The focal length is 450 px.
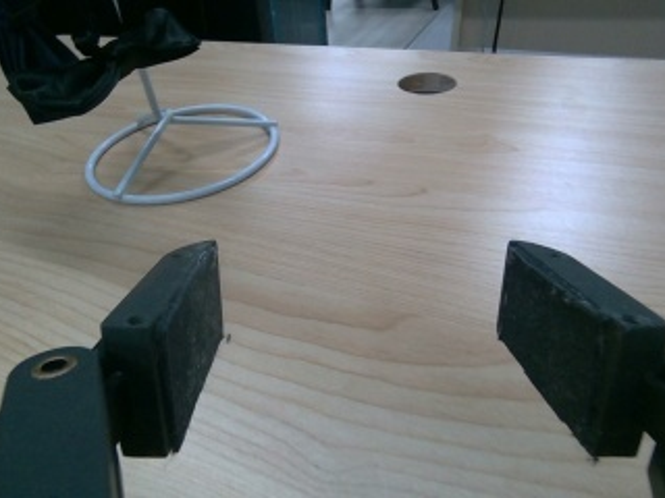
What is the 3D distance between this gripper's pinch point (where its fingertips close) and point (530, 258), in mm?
39

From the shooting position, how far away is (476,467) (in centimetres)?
14.8

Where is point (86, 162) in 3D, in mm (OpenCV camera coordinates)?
(-175, -61, 316)

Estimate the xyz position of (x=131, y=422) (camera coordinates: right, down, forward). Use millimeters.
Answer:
(-32, 28, 71)

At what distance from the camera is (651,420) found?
0.223 ft

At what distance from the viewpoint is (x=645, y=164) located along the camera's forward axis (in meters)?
0.273

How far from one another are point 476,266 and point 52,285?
213mm

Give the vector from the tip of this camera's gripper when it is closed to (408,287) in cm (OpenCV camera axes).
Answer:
(2.8, 1.1, 9.7)

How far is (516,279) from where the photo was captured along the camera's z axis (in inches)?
3.75

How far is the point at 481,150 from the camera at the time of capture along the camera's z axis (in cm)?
29.8

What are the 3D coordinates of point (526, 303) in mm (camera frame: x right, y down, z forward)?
(39, 11, 92)

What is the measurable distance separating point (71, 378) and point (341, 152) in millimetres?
263

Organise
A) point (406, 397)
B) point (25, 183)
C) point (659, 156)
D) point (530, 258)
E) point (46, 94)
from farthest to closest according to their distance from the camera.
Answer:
point (25, 183)
point (659, 156)
point (46, 94)
point (406, 397)
point (530, 258)

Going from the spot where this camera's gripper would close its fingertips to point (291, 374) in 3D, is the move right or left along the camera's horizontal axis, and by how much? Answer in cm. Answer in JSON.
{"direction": "left", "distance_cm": 2.3}

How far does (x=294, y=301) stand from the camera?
0.682 feet

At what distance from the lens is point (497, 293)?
20.3 cm

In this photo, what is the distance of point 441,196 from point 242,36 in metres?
1.389

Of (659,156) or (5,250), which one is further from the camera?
(659,156)

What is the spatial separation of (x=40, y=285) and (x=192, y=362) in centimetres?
19.1

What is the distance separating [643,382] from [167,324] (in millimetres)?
74

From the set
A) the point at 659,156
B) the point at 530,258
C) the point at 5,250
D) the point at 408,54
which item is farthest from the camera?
the point at 408,54

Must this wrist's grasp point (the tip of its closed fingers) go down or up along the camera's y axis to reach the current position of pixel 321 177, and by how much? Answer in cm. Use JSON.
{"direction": "up", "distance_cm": 5.2}

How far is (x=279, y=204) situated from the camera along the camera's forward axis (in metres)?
0.266

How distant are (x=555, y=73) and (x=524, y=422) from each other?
1.091ft

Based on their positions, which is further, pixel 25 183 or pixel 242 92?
pixel 242 92

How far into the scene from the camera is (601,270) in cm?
21.0

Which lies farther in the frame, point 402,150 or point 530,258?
point 402,150
